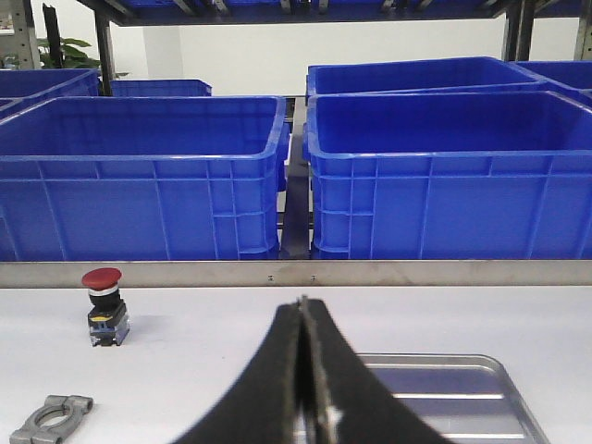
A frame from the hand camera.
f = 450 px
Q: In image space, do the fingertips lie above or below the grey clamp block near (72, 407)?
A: above
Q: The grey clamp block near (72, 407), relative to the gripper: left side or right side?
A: left
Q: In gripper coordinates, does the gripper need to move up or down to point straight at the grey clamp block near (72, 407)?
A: down
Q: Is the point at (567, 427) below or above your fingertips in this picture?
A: below
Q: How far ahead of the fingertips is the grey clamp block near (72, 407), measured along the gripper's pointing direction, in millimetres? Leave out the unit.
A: 202
